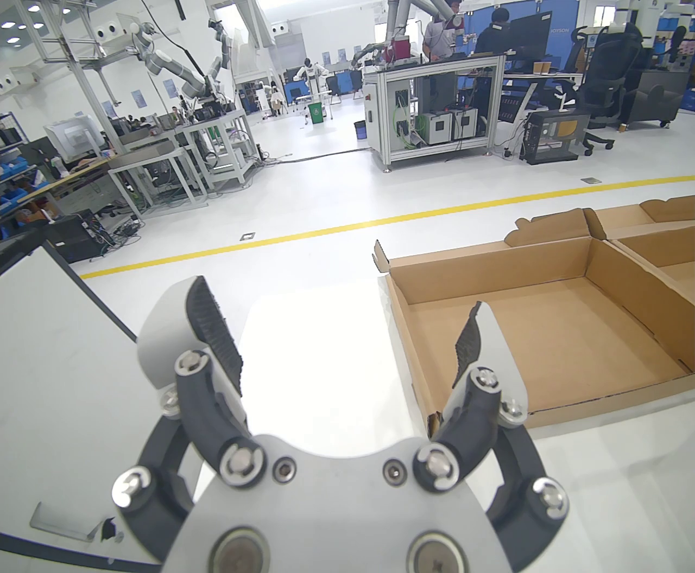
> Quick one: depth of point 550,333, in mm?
325 millimetres
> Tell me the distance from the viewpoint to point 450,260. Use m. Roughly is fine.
0.39 metres
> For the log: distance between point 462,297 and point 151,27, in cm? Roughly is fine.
405 centimetres
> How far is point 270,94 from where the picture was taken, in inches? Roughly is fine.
236 inches
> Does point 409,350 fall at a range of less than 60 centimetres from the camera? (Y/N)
Y
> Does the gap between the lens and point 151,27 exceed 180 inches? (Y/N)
N
